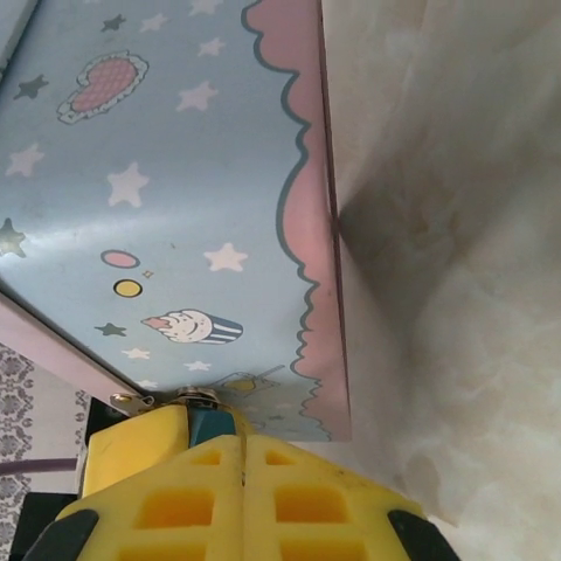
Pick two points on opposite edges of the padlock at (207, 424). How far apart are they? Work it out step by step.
True span ≈ 1.2 cm
Edge pixels: (189, 424), (234, 424)
Span in pixels = 234 - 189 = 45 px
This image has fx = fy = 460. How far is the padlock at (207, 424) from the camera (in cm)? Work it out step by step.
Distance from the camera = focal length * true span / span in pixels = 460 * 1.2 / 45 = 12.3 cm
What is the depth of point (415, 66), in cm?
17.4
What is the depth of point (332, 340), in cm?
9.5
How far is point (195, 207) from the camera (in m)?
0.06
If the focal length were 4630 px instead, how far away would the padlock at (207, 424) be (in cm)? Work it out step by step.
Distance from the camera = focal length * true span / span in pixels = 4630 * 1.2 / 45 = 123.5 cm
